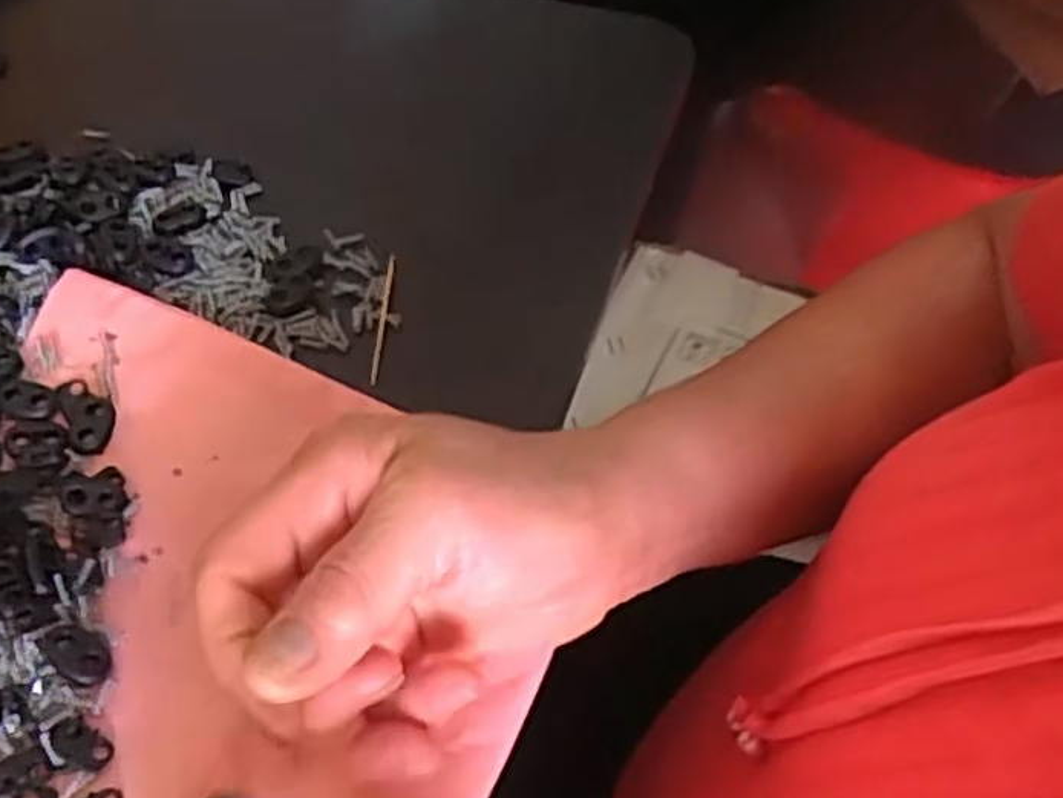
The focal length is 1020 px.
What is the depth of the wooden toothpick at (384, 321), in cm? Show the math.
Edge pixels: (393, 256), (372, 386)
True size: about 5.2 cm
Size in the image = sqrt((393 - 372)^2 + (386 - 256)^2) = 132 px
Depth = focal length * true size / size in the image = 1020 * 5.2 / 132 = 40.2 cm
